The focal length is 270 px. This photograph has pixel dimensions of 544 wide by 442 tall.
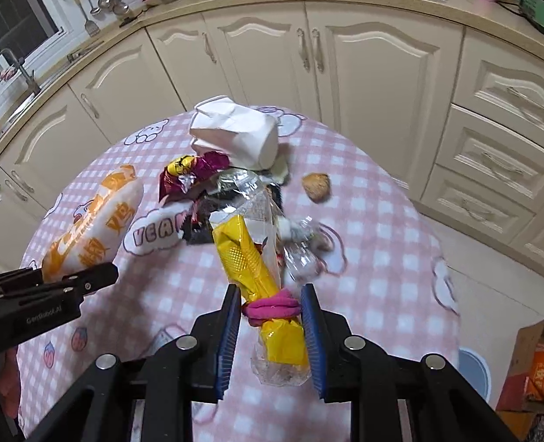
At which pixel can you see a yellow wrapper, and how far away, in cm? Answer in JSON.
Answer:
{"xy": [243, 261], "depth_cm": 11.5}

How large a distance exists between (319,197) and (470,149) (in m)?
0.647

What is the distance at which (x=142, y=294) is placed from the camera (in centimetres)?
22.6

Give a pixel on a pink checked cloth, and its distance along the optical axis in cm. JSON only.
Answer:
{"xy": [379, 261], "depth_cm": 19.6}

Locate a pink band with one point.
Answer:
(271, 307)

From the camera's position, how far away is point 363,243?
207mm

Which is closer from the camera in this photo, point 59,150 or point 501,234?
point 501,234

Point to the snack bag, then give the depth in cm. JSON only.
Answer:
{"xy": [94, 227], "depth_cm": 17.4}

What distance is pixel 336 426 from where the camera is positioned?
5.47 inches

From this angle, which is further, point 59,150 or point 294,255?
point 59,150

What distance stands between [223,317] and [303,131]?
0.793 feet

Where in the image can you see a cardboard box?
(532, 349)

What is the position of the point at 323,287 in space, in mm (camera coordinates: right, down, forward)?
(39, 49, 197)

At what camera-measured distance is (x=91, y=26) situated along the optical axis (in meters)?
1.015

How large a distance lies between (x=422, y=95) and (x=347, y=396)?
0.732 m

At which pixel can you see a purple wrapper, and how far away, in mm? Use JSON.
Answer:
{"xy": [191, 170], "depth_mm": 247}

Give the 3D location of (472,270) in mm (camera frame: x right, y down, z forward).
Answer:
(751, 183, 793)

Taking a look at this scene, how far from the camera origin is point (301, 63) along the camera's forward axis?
72.1cm

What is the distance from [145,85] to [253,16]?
679 millimetres

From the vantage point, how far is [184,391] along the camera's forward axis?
60mm

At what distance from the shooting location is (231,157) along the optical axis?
26.8 centimetres

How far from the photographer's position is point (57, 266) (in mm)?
164

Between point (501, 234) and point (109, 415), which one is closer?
point (109, 415)
